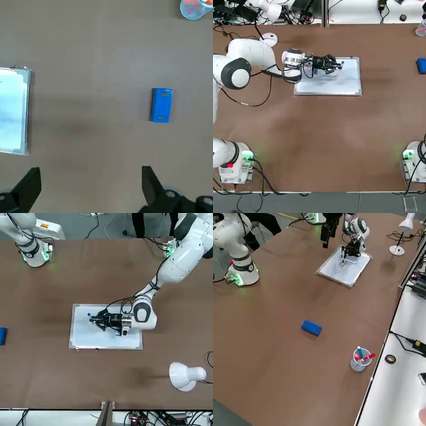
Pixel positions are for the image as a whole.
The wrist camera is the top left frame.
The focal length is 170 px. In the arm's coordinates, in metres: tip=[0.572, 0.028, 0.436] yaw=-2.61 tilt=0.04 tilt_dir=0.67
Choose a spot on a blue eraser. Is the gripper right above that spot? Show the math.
Blue eraser: pixel (162, 105)
Where the gripper would land: (105, 107)
Offset right in the image: about 0.178 m
Offset up in the image: about 0.013 m
Image right, in the arm's axes = (cos(yaw), sin(yaw)) = (cos(-2.61), sin(-2.61)) = (-0.862, -0.507)
Image up, in the arm's axes = (-sin(yaw), cos(yaw)) = (0.507, -0.862)
Move = offset right * image right + offset up * image up = 0.178 * (-0.862, -0.507) + 0.013 * (0.507, -0.862) = (-0.147, -0.101) m
New position = tip + move = (0.572, 0.028) + (-0.147, -0.101) = (0.425, -0.073) m
Length of the move = sqrt((-0.147)^2 + (-0.101)^2) = 0.178 m
Lined up (within 0.02 m)? 0.178 >= 0.02, so no
